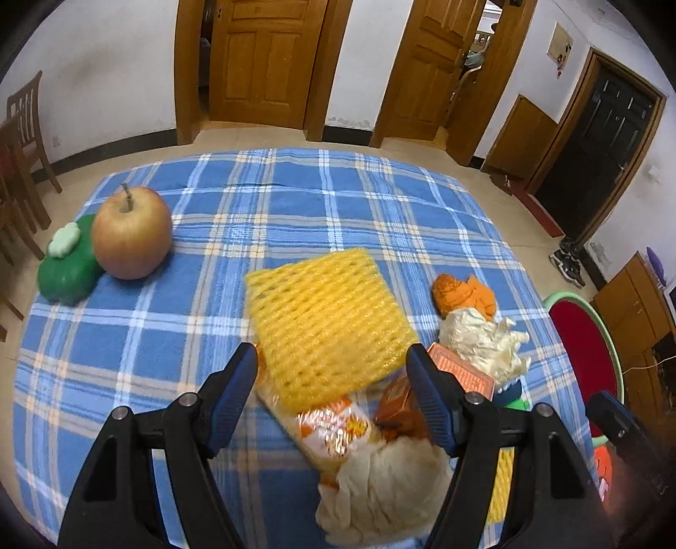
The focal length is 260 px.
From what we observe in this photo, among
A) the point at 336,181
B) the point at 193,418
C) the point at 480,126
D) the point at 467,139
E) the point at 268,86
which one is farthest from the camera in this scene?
the point at 467,139

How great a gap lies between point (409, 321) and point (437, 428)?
121mm

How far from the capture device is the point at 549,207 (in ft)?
6.524

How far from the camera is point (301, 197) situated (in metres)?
0.252

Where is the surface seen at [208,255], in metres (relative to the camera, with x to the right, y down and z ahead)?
(-0.100, -0.019, 0.189)

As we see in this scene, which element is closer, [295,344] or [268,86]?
[295,344]

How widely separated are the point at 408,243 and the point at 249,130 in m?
1.809

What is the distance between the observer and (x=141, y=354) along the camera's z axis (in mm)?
131

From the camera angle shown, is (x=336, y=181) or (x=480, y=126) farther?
(x=480, y=126)

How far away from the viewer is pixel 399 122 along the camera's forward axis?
6.057 ft

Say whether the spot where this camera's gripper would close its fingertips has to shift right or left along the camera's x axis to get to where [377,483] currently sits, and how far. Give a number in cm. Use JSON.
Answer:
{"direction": "right", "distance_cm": 1.7}

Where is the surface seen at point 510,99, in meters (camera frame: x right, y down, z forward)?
(1.458, -1.496, 1.382)

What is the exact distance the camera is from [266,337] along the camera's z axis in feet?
0.407

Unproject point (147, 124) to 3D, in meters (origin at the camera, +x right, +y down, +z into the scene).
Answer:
(-1.211, -1.003, 1.125)

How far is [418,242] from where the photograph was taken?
24.8 centimetres

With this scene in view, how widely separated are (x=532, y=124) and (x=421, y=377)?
271.9 cm

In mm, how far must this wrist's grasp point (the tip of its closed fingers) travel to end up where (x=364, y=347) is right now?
16

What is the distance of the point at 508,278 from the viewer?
9.83 inches

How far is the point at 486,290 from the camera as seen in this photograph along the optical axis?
0.693 ft

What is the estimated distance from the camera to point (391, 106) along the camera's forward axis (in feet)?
4.863

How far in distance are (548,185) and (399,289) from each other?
3024mm

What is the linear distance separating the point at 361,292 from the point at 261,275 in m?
0.057

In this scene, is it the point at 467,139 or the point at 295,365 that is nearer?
the point at 295,365

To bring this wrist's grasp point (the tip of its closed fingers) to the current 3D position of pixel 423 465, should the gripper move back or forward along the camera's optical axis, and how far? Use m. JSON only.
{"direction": "back", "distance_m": 0.050}

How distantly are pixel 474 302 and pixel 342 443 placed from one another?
14.5 centimetres

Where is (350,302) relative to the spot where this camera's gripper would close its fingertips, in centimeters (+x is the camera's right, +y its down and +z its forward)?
(0.8, -2.3, 0.6)

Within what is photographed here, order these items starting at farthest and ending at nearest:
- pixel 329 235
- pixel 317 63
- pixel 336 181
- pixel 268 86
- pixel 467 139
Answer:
pixel 467 139 > pixel 268 86 > pixel 317 63 > pixel 336 181 > pixel 329 235
